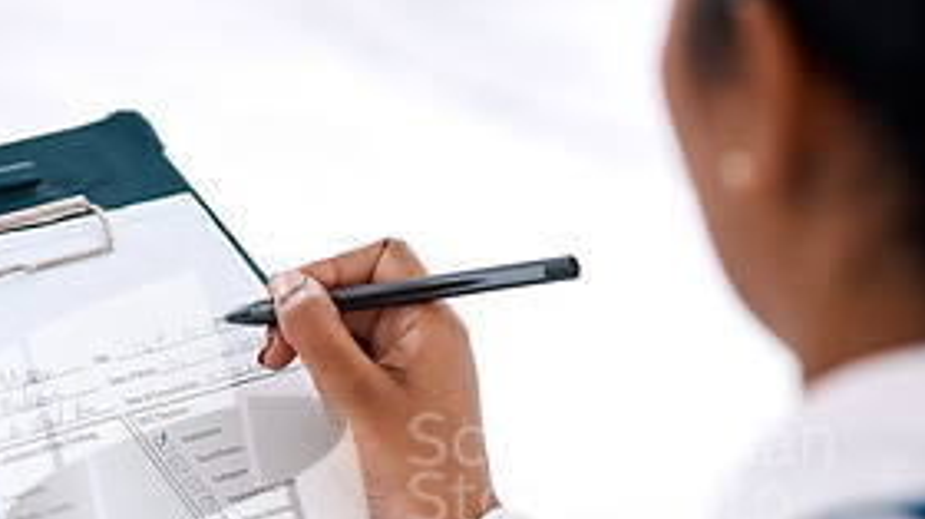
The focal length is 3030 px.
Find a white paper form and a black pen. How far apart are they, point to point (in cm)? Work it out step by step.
White paper form: pixel (107, 467), depth: about 126.8 cm
Black pen: pixel (421, 289), depth: about 130.3 cm
Gap in the image plane: about 15.2 cm
Depth gap = 130.3 - 126.8 = 3.5 cm
Total distance = sqrt(gap in the image plane^2 + depth gap^2) = sqrt(15.2^2 + 3.5^2) = 15.6 cm
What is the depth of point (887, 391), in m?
0.92
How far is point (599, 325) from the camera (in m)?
1.74
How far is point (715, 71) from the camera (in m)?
0.94
